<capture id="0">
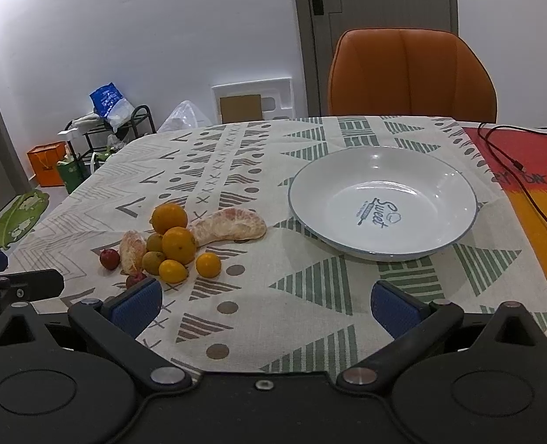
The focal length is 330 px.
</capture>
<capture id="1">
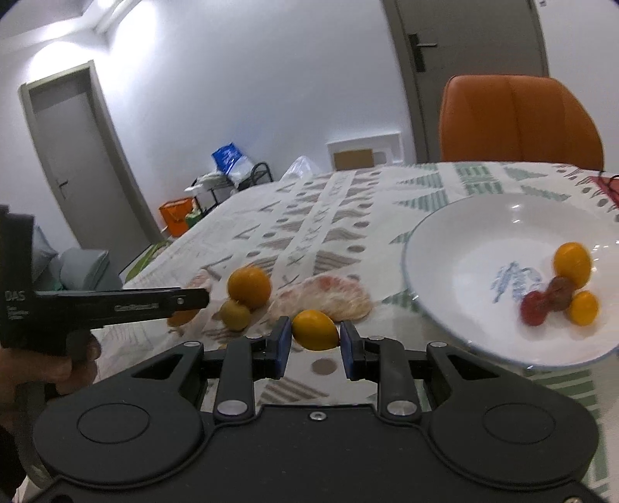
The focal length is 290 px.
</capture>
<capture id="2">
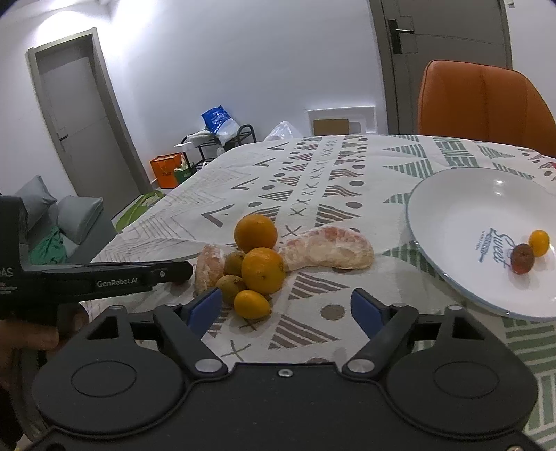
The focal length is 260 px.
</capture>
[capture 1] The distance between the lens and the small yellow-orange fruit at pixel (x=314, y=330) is 0.13 meters.
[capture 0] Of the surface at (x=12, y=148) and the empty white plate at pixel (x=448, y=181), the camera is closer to the empty white plate at pixel (x=448, y=181).
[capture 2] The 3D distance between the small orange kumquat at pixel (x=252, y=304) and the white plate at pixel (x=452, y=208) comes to 0.22 meters.
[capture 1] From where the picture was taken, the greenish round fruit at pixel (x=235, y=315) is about 0.24 meters away.
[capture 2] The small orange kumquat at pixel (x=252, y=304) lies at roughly 0.19 meters from the camera.
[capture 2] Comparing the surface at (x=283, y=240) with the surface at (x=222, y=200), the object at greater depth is the surface at (x=222, y=200).
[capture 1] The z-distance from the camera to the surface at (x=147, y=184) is 2.40 meters.
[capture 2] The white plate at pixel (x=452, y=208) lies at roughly 0.23 meters from the camera.
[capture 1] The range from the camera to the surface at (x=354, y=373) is 0.09 meters.
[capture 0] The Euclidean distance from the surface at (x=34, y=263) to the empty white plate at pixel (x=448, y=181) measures 0.54 meters.
